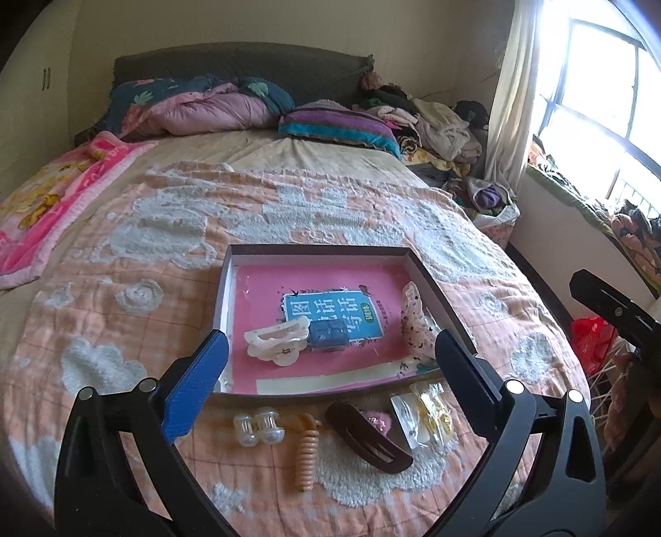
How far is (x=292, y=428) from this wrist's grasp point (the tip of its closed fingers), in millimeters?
152

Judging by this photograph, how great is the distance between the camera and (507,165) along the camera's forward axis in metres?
1.41

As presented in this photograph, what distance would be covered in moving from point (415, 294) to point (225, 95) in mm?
1280

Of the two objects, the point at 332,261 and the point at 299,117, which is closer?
the point at 332,261

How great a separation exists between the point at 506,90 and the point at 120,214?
2208 millimetres

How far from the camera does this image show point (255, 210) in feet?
1.63

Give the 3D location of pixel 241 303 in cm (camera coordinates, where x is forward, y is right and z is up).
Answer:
(31.7, -11.6, -5.3)

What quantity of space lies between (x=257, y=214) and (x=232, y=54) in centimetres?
176.7

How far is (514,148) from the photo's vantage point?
1313mm

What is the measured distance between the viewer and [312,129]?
1.05 m

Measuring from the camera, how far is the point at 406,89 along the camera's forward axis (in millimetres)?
1793

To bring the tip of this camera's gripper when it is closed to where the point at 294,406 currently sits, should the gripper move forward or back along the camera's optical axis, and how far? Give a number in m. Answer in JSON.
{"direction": "forward", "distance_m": 0.094}

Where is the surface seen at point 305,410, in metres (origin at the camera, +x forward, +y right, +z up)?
(0.224, -0.025, -0.148)

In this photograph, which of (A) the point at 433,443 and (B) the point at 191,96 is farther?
(B) the point at 191,96

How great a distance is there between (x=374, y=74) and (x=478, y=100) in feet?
3.00

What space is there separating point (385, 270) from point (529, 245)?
164.1 centimetres

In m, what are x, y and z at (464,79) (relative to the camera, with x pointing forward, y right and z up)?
(1.593, 1.210, 1.650)

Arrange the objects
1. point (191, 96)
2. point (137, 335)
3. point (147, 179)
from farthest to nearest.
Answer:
point (191, 96) > point (147, 179) > point (137, 335)

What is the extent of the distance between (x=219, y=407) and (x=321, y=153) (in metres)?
0.95

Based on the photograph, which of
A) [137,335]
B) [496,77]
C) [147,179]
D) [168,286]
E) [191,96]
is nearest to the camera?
[137,335]

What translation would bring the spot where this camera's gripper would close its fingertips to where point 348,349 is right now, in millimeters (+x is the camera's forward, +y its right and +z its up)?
(160, 22, -68)

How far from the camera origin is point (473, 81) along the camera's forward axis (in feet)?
4.98

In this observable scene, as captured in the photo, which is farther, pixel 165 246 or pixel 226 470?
pixel 165 246

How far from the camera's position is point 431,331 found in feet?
0.84

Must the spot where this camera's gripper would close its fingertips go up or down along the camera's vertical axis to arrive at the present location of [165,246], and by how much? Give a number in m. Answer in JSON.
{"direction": "up", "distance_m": 0.062}

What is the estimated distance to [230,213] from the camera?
0.47 metres

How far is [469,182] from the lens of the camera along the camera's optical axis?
1.46 metres
